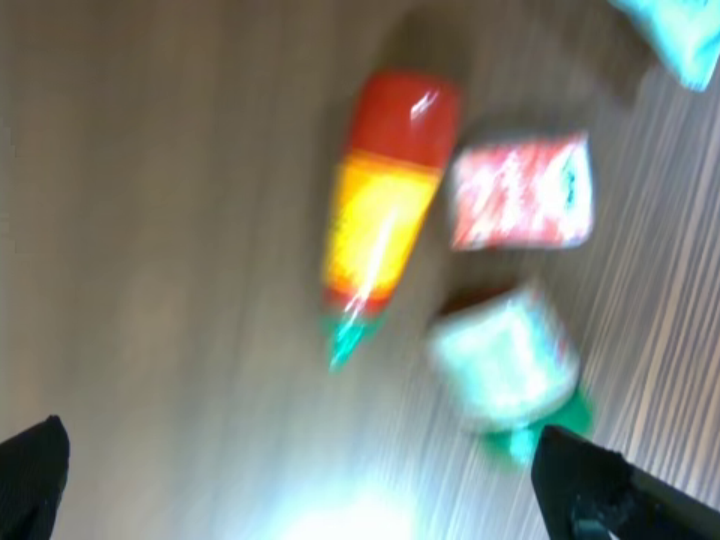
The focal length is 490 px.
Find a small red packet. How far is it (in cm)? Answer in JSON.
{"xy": [522, 207], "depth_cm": 28.5}
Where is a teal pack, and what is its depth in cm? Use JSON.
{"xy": [689, 27], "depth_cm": 23.7}
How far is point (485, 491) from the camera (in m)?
0.325
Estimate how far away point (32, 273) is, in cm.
42.0
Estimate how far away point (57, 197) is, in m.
0.403
